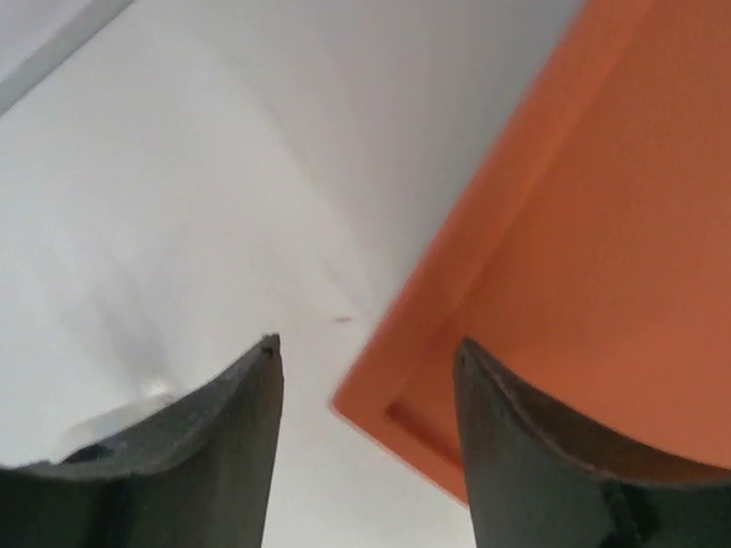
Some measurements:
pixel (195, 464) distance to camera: 7.5cm
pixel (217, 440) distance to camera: 8.5cm
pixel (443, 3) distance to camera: 35.3cm
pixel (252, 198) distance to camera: 39.0cm
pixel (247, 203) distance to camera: 39.1cm
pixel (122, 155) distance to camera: 41.2cm
